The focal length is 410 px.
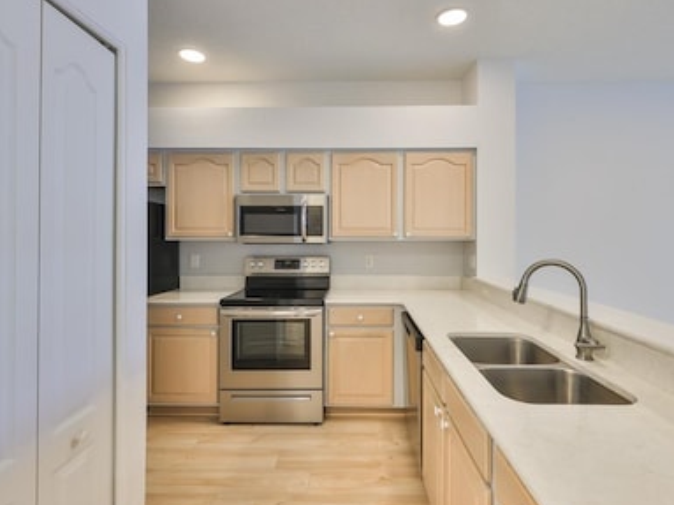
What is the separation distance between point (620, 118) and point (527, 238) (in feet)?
4.44

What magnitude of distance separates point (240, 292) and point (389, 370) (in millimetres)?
1351

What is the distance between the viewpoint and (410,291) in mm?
3528

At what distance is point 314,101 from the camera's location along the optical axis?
3541 millimetres

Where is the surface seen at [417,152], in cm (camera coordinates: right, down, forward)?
(65, -81, 321)

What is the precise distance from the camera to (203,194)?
3326mm

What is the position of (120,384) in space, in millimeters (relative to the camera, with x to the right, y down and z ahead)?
(-723, 435, 1431)

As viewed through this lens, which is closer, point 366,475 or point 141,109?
point 141,109

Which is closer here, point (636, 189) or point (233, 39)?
point (233, 39)

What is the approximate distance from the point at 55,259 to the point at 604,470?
4.69 feet

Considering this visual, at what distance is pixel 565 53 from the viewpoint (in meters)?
2.94

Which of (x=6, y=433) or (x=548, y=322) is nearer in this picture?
(x=6, y=433)

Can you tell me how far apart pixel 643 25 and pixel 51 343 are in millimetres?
3532

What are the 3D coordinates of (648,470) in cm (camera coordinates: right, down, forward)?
(67, 46, 88)

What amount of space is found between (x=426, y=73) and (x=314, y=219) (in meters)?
1.54

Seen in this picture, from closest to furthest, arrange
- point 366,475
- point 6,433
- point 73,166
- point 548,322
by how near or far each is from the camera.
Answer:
point 6,433 → point 73,166 → point 548,322 → point 366,475

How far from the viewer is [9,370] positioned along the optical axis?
101cm

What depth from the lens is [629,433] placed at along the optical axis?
105 centimetres

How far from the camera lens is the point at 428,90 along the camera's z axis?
11.4 feet

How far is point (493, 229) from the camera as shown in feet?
10.4

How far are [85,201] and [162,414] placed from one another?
2.42m

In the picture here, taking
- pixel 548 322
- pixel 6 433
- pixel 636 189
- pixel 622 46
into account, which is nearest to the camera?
pixel 6 433

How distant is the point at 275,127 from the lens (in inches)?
125
